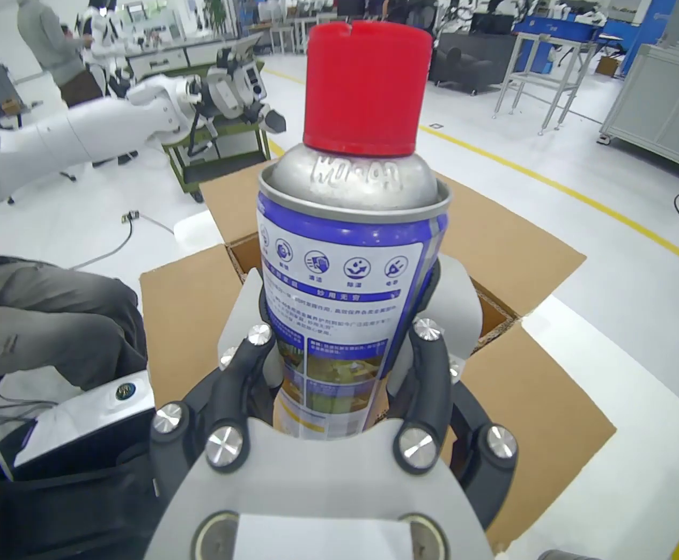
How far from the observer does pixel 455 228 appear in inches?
13.71

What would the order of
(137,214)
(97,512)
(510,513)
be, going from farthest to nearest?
(137,214) > (97,512) > (510,513)

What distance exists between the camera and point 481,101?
3.158m

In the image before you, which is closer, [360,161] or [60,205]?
[360,161]

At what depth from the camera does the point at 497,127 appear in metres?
2.621

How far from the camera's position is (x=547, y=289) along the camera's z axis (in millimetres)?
278

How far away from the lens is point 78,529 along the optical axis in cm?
45.0

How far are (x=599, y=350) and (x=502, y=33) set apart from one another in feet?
15.049

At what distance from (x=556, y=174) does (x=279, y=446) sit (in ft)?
9.134

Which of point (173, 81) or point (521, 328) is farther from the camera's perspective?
point (173, 81)

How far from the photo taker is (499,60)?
3157mm

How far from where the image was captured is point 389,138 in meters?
0.067

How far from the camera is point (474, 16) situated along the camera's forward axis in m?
3.074

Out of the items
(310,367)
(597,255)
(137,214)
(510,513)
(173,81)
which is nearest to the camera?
(310,367)

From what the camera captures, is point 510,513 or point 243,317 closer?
point 243,317

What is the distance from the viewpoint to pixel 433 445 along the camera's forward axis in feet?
0.187

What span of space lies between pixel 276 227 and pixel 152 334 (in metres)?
0.283

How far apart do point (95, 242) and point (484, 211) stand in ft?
7.359

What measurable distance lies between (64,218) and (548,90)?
18.482 feet

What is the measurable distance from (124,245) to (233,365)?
2046mm

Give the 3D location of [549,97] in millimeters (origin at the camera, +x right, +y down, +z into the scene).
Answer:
(2740, -2363, 3076)

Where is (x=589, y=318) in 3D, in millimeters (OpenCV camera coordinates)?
(1171, 186, 1165)

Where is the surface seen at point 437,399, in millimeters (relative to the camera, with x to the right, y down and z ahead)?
(25, 31, 67)
